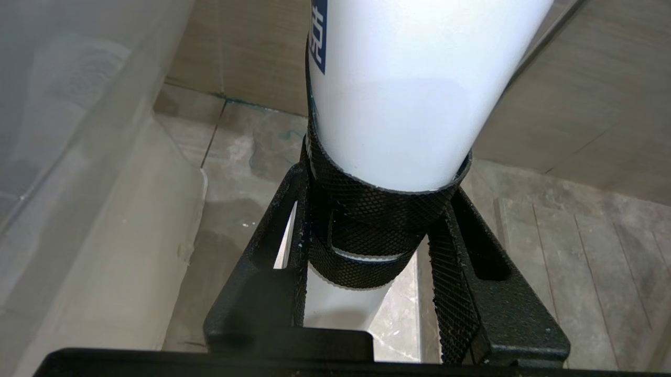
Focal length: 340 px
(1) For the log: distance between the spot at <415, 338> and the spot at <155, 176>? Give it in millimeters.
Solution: 373mm.
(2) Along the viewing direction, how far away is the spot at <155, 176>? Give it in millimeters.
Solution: 312mm.
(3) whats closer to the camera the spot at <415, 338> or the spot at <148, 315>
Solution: The spot at <148, 315>.
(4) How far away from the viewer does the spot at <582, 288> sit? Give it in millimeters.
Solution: 537mm.
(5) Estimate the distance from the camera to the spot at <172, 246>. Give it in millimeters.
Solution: 378mm.
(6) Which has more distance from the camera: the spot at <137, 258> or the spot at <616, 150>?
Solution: The spot at <616, 150>.
